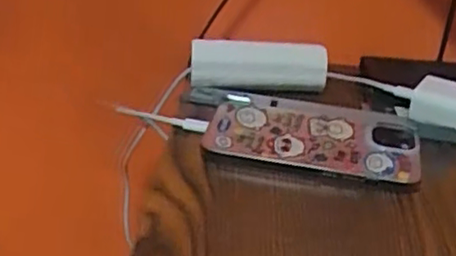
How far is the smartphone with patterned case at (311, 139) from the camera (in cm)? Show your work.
Endpoints: (210, 120), (420, 154)
True size: about 14.4 cm
Size in pixels = sqrt((420 - 210)^2 + (154 - 120)^2) = 213 px
Focal length: about 640 px
Distance = focal length * true size / size in pixels = 640 * 14.4 / 213 = 43.3 cm
